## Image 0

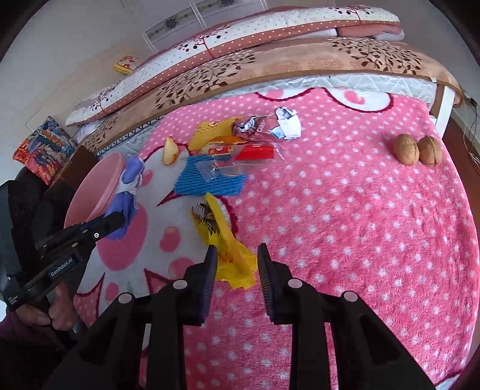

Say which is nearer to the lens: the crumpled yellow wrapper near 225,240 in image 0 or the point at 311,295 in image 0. point at 311,295 in image 0
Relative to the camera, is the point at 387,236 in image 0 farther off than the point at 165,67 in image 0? No
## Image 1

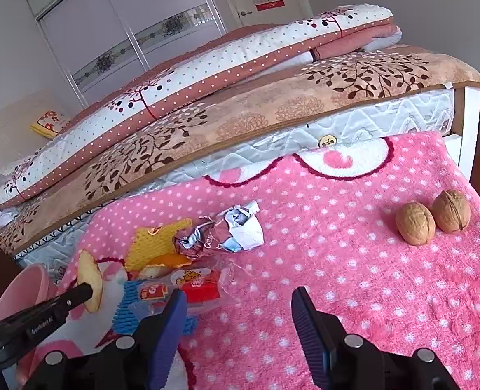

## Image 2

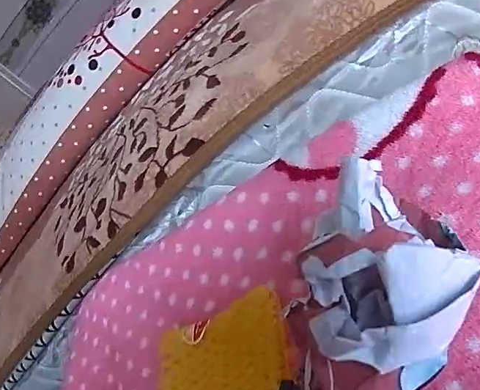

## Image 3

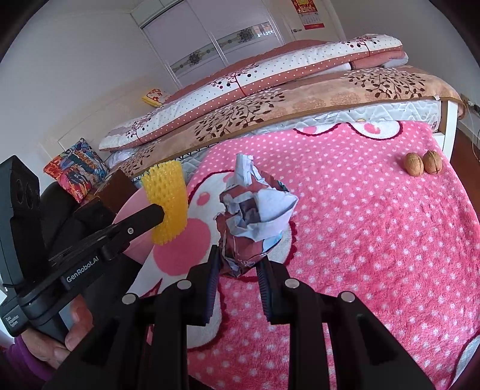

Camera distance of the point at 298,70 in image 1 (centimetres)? 63.0
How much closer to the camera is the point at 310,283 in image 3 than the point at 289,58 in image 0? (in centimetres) 21.5
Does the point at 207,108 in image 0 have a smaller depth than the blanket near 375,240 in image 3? No
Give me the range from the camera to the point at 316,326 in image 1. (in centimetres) 8.3
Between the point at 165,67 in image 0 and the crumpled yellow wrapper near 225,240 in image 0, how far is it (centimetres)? 77.2
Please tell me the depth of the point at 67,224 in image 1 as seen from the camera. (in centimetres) 55.1
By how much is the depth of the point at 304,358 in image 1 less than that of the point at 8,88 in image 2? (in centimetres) 245.1
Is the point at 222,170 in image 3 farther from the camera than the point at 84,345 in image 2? Yes
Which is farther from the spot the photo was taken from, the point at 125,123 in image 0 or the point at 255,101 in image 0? point at 125,123 in image 0
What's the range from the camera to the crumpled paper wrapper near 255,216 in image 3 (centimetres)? 8.5
